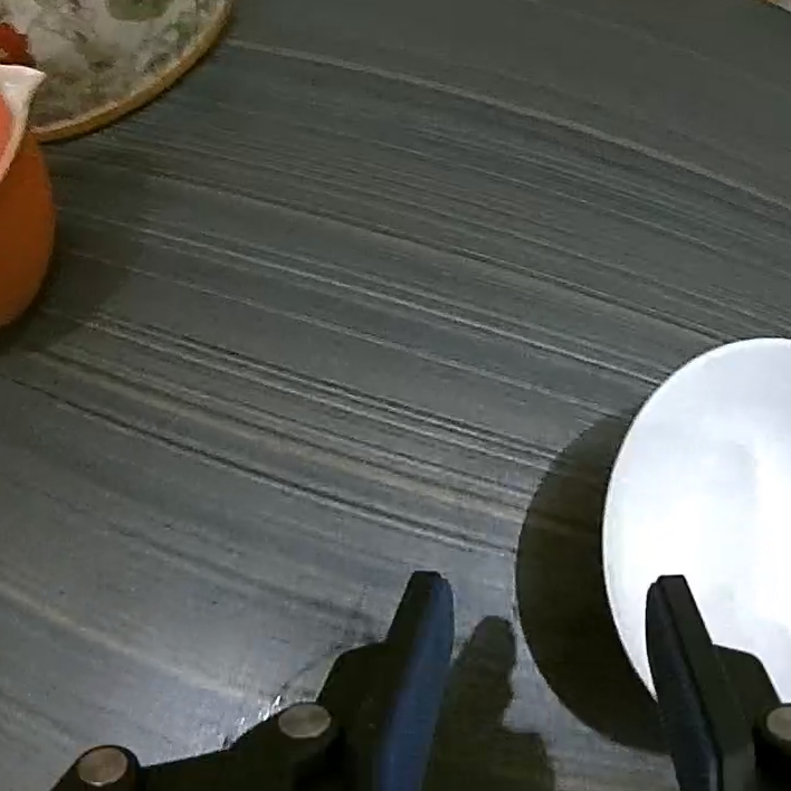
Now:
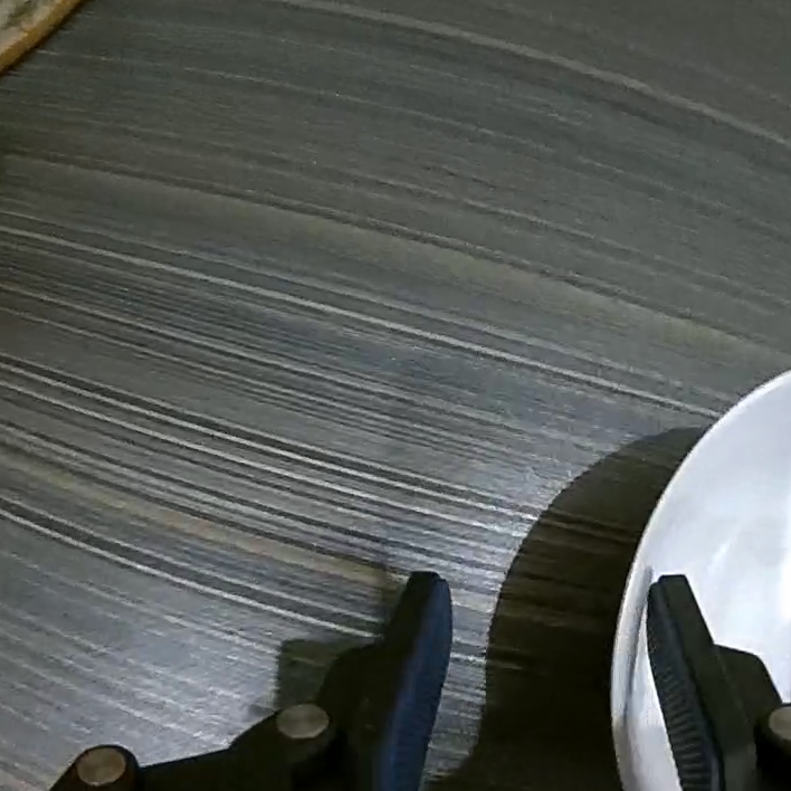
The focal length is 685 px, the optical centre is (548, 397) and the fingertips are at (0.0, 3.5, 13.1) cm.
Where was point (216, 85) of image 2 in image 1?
[306, 132]
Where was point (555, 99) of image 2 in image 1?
[574, 159]
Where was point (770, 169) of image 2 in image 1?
[750, 216]
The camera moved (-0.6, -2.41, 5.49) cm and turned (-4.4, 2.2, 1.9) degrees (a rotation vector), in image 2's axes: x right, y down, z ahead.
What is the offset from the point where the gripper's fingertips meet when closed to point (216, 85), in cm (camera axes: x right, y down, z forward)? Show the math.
Same point in image 1: (306, 132)
Lens distortion: too large to triangulate
Depth ≈ 16.0 cm
Right of the camera ≈ -9.3 cm
Down from the camera ≈ -8.7 cm
Offset = (right, down, depth) − fingertips = (-9.3, -8.7, 16.0) − (0.0, 3.5, 13.1) = (-9.3, -12.2, 2.9) cm
If I closed now, would that point be between the fingertips? no
